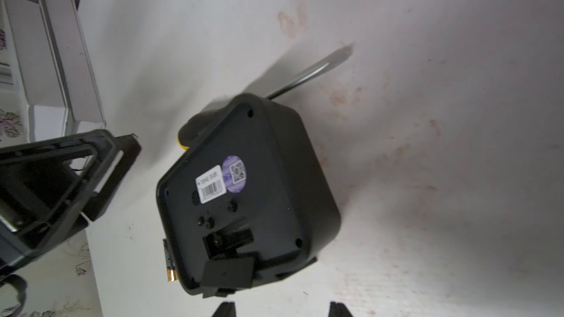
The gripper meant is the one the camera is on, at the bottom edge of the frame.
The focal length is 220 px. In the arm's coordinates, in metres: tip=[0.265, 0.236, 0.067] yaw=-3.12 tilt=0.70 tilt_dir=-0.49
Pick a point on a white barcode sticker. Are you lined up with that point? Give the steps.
White barcode sticker: pixel (211, 184)
Spot straight below the gripper: (337, 259)
Gap right in the picture ≈ -0.083 m
Gap up in the picture ≈ 0.044 m
Picture right, in the arm's axes = (cos(yaw), sin(yaw)) = (cos(-3.12), sin(-3.12)) = (-1.000, -0.022)
Picture up, in the arm's axes = (-sin(yaw), cos(yaw)) = (0.022, -1.000)
Move = gap right * picture right + gap up * picture up = -0.083 * (-1.000, -0.022) + 0.044 * (0.022, -1.000) = (0.084, -0.042) m
Goal = tip + move = (0.265, 0.236) + (0.084, -0.042) = (0.349, 0.194) m
Length of the move = sqrt(0.084^2 + (-0.042)^2) = 0.094 m
Lined up (within 0.02 m)? 0.094 >= 0.02, so no
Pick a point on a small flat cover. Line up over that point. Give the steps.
Small flat cover: pixel (228, 271)
Spot straight below the gripper: (337, 259)
Gap right in the picture ≈ -0.061 m
Gap up in the picture ≈ -0.010 m
Picture right, in the arm's axes = (cos(yaw), sin(yaw)) = (cos(-3.12), sin(-3.12)) = (-1.000, -0.022)
Picture up, in the arm's axes = (-sin(yaw), cos(yaw)) = (0.022, -1.000)
Move = gap right * picture right + gap up * picture up = -0.061 * (-1.000, -0.022) + (-0.010) * (0.022, -1.000) = (0.061, 0.011) m
Goal = tip + move = (0.265, 0.236) + (0.061, 0.011) = (0.326, 0.247) m
Length of the move = sqrt(0.061^2 + 0.011^2) = 0.062 m
Already lined up (within 0.02 m)? 0.062 >= 0.02, so no
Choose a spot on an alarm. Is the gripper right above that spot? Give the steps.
Alarm: pixel (246, 193)
Spot straight below the gripper: (337, 259)
Gap right in the picture ≈ -0.046 m
Gap up in the picture ≈ 0.041 m
Picture right, in the arm's axes = (cos(yaw), sin(yaw)) = (cos(-3.12), sin(-3.12)) = (-1.000, -0.022)
Picture up, in the arm's axes = (-sin(yaw), cos(yaw)) = (0.022, -1.000)
Move = gap right * picture right + gap up * picture up = -0.046 * (-1.000, -0.022) + 0.041 * (0.022, -1.000) = (0.047, -0.040) m
Goal = tip + move = (0.265, 0.236) + (0.047, -0.040) = (0.312, 0.196) m
Length of the move = sqrt(0.047^2 + (-0.040)^2) = 0.062 m
Lined up (within 0.02 m)? 0.062 >= 0.02, so no
